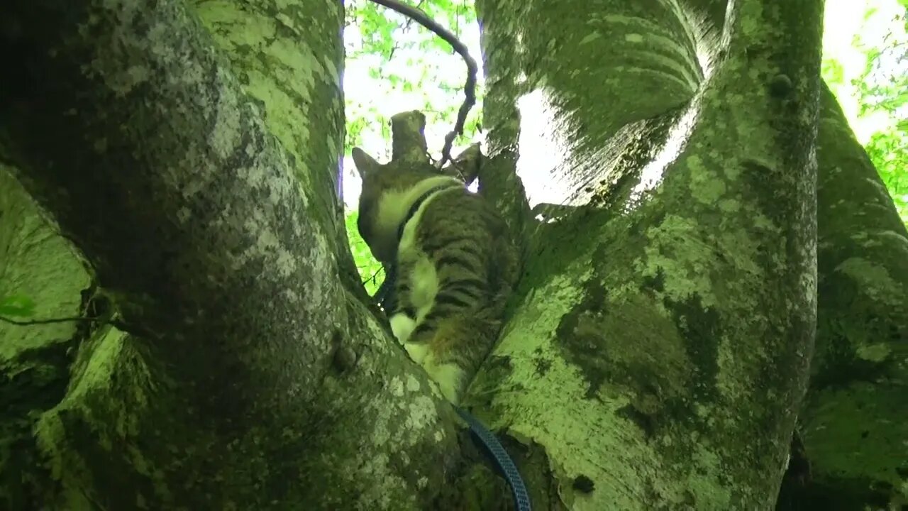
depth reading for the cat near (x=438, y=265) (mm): 1819
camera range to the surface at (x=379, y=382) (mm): 889
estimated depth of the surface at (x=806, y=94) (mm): 1099
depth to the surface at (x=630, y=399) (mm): 997
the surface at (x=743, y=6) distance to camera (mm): 1126
